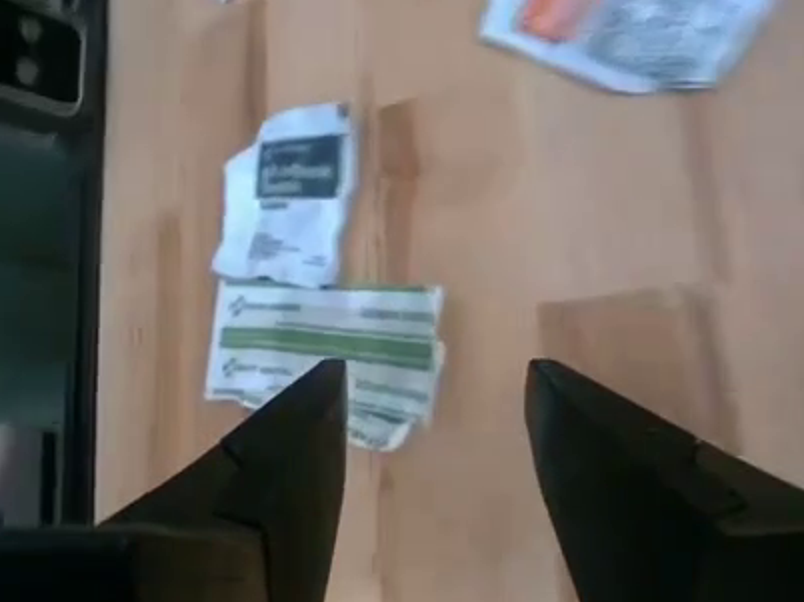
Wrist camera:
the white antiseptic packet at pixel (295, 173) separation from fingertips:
112 millimeters
